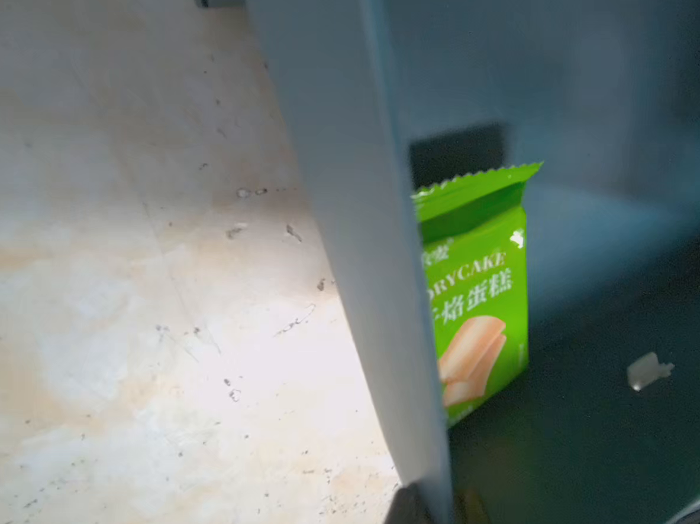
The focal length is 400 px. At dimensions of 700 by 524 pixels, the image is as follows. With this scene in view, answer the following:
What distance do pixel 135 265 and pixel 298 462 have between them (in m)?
0.109

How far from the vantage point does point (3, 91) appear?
0.135 metres

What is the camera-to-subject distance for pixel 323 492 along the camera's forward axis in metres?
0.205

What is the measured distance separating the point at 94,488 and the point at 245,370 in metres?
0.067

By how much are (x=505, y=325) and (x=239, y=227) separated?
105mm

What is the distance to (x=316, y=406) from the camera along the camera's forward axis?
0.190m

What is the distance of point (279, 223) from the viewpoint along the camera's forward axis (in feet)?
0.540

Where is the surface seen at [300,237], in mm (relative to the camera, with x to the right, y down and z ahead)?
(-18, -9, 168)

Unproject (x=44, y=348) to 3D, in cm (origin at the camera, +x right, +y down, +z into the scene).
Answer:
(-10.0, 2.8, 15.5)

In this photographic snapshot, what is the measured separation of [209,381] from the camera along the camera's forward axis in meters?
0.174

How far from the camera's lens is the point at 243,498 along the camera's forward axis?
0.192 meters

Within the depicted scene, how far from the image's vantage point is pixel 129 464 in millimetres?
173

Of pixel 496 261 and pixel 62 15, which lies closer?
pixel 496 261

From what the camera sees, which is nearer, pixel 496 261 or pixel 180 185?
pixel 496 261

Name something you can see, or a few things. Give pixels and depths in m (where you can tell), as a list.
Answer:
- green cookie packet (483, 291): 0.099 m
- black packet (458, 150)
- open teal drawer (365, 267)

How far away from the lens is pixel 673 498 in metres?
0.097

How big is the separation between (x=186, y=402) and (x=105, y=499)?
0.046m

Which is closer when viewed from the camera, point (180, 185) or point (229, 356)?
point (180, 185)
